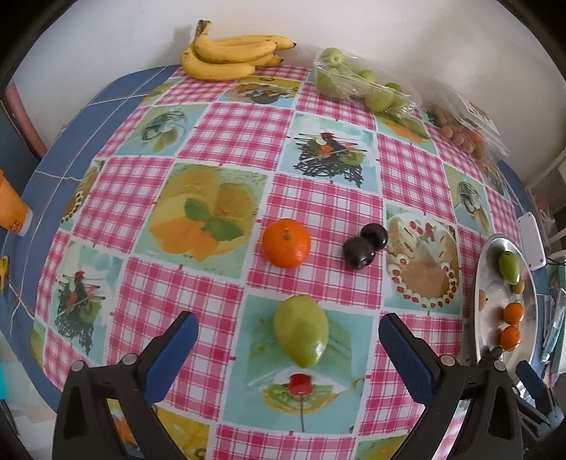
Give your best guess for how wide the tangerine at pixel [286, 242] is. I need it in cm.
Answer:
Somewhere near 3.8 centimeters.
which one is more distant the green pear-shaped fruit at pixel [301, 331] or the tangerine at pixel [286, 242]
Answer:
It would be the tangerine.
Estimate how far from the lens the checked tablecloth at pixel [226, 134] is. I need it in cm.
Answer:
About 23.7 centimeters from the camera.
